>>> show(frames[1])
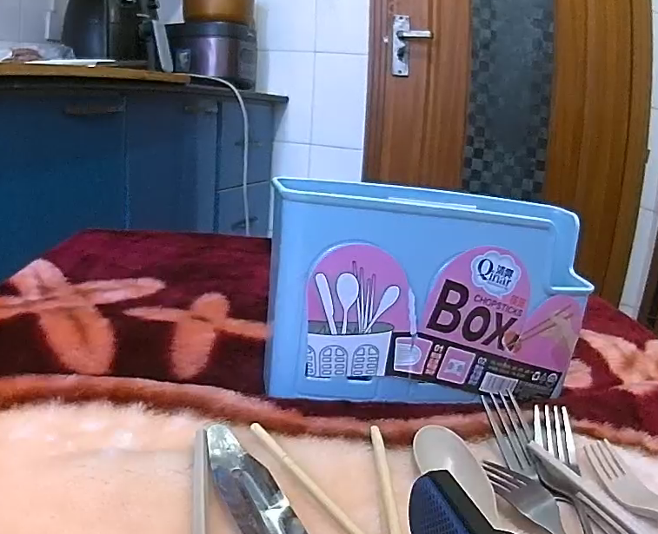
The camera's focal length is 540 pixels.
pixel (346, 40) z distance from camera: 156.3 centimeters.
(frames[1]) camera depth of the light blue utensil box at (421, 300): 26.7 centimeters.
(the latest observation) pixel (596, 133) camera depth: 140.8 centimeters.
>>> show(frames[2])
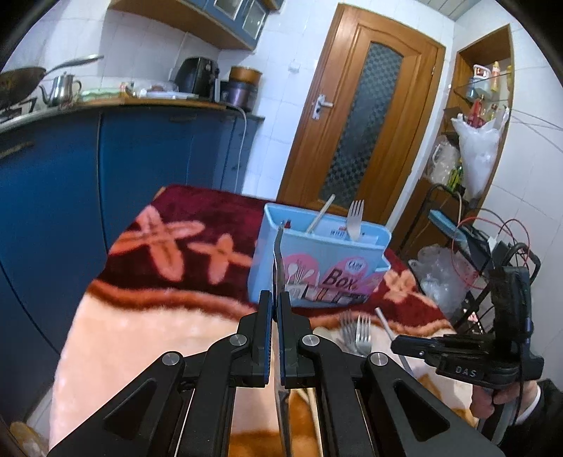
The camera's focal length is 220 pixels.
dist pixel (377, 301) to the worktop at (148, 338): 32.6 centimeters.
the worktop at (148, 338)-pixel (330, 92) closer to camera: The worktop at (148, 338).
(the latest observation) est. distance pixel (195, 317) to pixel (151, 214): 22.7 centimeters.
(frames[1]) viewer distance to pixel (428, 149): 150.9 centimeters.
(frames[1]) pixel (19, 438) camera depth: 19.6 centimeters.
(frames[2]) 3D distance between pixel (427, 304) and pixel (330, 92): 136.0 centimeters.
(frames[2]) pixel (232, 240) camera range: 35.1 centimeters.
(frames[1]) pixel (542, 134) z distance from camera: 144.5 centimeters.
